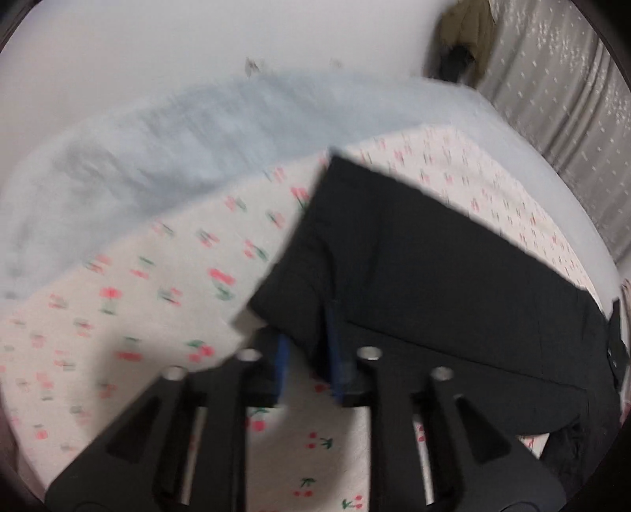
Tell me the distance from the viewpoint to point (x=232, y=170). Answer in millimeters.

173 millimeters.

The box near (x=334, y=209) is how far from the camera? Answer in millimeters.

Not in this picture.

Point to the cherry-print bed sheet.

(x=166, y=284)

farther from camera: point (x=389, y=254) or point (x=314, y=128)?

Point (x=314, y=128).

